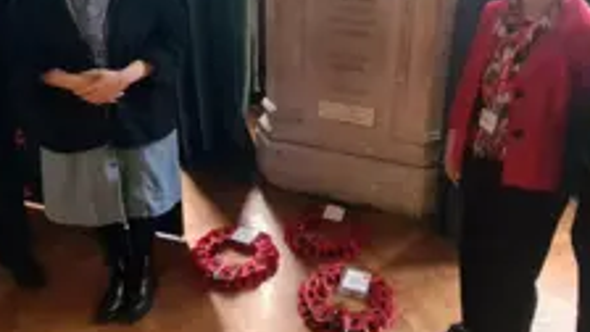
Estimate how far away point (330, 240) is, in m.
2.691
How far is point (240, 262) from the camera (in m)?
2.524
